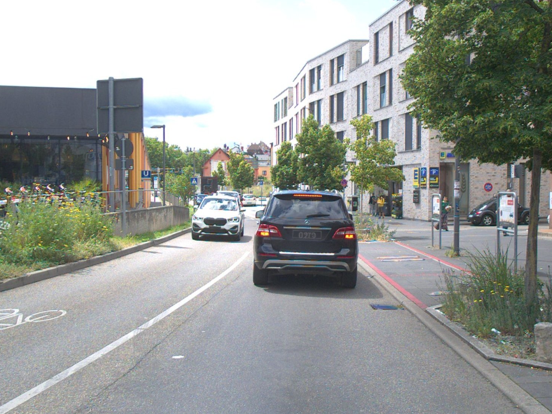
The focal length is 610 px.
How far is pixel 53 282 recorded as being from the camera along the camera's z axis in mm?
11090

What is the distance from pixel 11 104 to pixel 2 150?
8.59 metres

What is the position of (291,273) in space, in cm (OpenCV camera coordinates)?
(27, 110, 1056)

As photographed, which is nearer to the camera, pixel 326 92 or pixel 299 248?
pixel 299 248

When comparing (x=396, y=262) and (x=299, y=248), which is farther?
(x=396, y=262)

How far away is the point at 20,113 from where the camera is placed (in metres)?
21.9

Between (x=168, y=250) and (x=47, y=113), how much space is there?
768cm

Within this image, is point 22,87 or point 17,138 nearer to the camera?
point 22,87

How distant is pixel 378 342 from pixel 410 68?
11.8 ft

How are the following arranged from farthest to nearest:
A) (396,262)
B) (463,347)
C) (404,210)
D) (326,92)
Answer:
(326,92) > (404,210) > (396,262) > (463,347)

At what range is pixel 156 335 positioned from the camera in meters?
7.11

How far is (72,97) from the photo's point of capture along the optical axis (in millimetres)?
22186

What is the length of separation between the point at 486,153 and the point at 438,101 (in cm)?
91

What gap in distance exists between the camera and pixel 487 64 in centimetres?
753

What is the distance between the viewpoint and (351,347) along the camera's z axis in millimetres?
6658

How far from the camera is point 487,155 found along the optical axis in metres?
7.17

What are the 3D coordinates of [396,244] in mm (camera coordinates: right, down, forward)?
(4058, 1214, 20509)

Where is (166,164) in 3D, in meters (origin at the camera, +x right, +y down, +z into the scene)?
(-5.11, -1.89, 28.61)

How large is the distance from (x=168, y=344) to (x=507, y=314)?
384 cm

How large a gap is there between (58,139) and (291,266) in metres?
18.9

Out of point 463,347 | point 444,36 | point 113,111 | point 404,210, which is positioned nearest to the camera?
point 463,347

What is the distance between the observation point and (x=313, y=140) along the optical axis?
38.9 m

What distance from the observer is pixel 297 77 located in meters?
71.4
